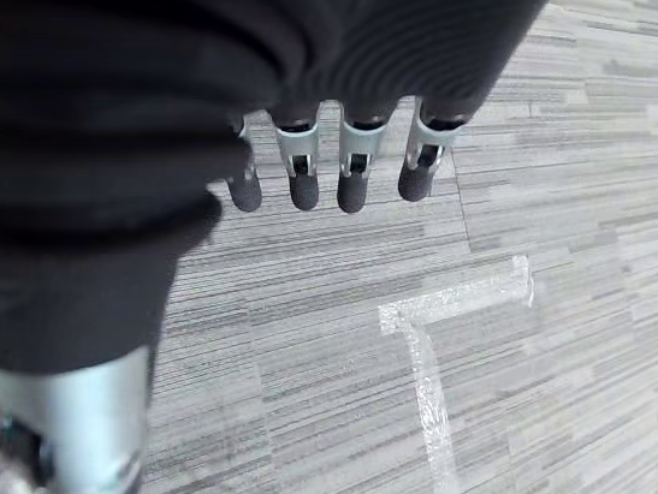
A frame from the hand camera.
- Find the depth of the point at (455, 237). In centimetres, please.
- 73 cm
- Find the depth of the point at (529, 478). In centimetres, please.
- 70 cm
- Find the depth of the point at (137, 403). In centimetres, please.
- 9 cm
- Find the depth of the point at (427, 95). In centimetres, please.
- 9 cm
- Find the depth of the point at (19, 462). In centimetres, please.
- 8 cm
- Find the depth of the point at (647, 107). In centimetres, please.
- 95 cm
